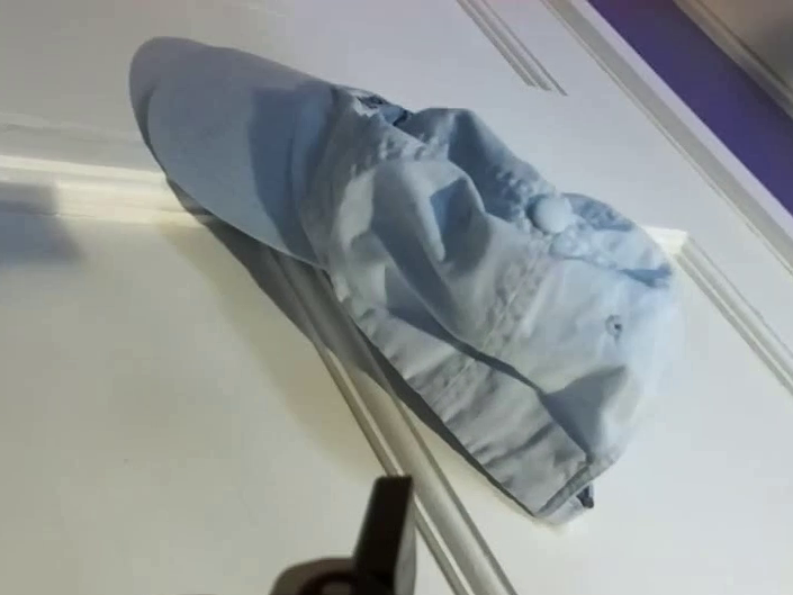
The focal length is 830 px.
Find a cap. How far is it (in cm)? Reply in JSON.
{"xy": [476, 282], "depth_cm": 28.7}
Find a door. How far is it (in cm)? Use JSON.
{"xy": [37, 471], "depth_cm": 25.3}
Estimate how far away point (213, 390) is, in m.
0.31
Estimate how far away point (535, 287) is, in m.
0.29
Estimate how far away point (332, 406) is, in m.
0.33
